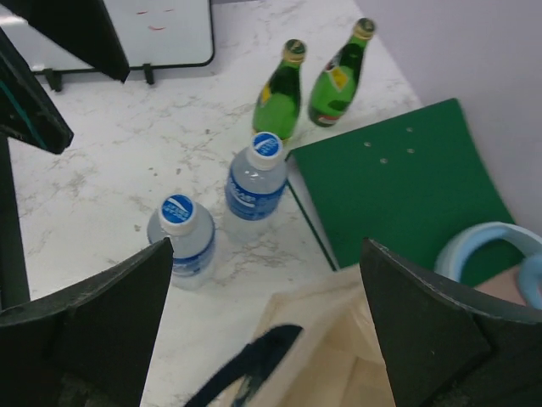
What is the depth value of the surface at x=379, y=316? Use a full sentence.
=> From where the picture was taken, the surface at x=379, y=316 is about 5in away.
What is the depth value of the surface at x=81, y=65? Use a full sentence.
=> From where the picture was taken, the surface at x=81, y=65 is about 20in away.
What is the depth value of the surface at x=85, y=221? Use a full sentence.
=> From where the picture was taken, the surface at x=85, y=221 is about 18in away.
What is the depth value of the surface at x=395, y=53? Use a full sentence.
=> From where the picture was taken, the surface at x=395, y=53 is about 27in away.
